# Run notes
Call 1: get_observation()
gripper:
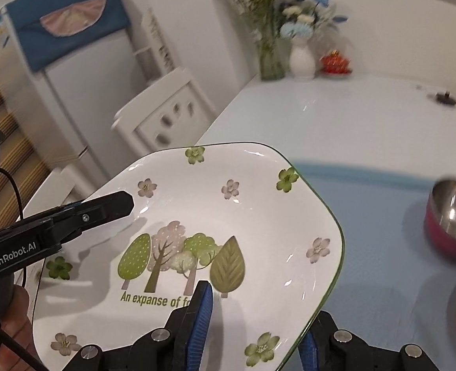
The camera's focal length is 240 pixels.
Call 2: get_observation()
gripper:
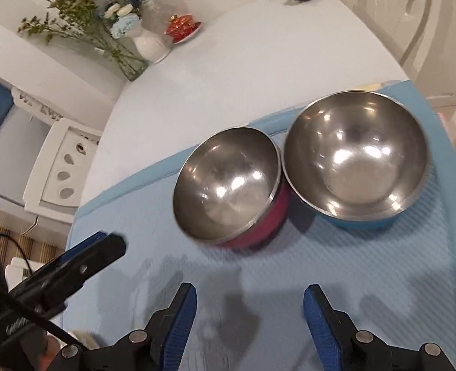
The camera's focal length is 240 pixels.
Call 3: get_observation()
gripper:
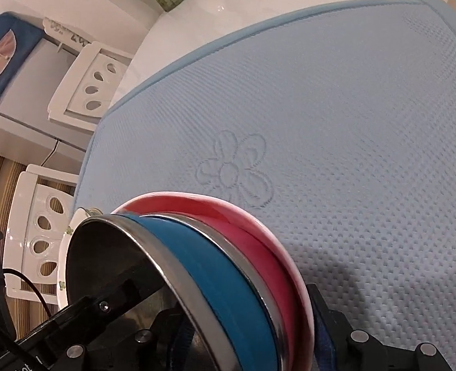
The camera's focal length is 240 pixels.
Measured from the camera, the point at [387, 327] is 10.8 cm away.
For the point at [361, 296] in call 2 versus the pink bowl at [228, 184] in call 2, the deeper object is the pink bowl at [228, 184] in call 2.
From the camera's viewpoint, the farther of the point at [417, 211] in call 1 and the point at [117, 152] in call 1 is the point at [117, 152] in call 1.
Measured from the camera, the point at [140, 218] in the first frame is 18.0 cm away.
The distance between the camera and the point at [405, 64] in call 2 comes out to 32.2 cm.
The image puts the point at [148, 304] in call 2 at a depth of 28.1 cm.
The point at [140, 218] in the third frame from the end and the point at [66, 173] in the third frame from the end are 36.9 cm apart.
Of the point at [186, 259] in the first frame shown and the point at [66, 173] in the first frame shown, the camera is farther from the point at [66, 173] in the first frame shown.
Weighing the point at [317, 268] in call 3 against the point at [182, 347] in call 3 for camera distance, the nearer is the point at [182, 347] in call 3.
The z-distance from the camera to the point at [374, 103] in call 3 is 16.9 cm.
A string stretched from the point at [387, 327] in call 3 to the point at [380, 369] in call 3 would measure 9.4 cm.
